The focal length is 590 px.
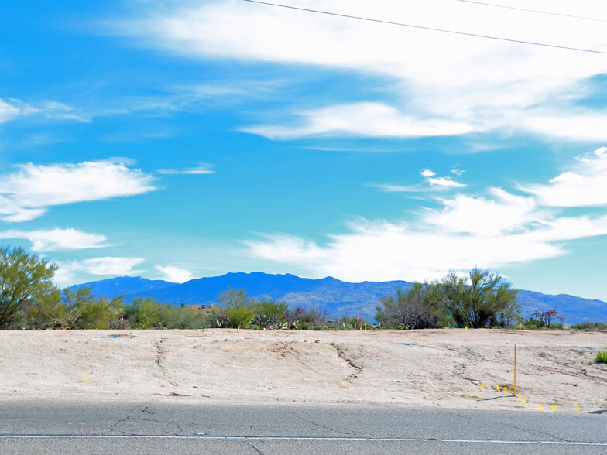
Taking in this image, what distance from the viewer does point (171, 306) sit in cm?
4001

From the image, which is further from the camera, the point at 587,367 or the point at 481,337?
the point at 481,337

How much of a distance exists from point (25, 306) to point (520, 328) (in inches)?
990

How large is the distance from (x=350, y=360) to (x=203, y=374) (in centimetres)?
487

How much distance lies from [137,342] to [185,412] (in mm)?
8845

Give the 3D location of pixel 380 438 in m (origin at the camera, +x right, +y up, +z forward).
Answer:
(1.16, -3.19, 8.94)

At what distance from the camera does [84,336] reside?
1998 cm

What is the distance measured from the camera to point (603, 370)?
1962cm

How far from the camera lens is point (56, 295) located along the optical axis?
2881 centimetres

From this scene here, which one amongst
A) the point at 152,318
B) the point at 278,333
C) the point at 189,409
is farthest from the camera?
the point at 152,318

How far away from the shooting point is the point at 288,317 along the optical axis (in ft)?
107

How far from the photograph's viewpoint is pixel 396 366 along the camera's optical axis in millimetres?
18182

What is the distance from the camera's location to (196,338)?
67.8 feet

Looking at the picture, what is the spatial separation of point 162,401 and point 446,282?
26.9 m

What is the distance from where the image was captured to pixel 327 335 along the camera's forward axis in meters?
23.9

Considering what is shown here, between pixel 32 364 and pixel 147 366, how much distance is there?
122 inches

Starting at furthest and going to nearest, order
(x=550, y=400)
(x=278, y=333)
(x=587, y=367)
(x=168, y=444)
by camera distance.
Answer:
(x=278, y=333), (x=587, y=367), (x=550, y=400), (x=168, y=444)

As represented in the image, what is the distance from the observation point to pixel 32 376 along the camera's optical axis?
15.2m

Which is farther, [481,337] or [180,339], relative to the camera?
[481,337]

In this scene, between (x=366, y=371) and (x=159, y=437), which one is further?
(x=366, y=371)

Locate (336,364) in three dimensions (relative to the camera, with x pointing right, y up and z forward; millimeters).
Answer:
(1014, -4238, 18212)

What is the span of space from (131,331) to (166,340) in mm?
3001

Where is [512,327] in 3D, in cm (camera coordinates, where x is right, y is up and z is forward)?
(1169, -560, 3308)
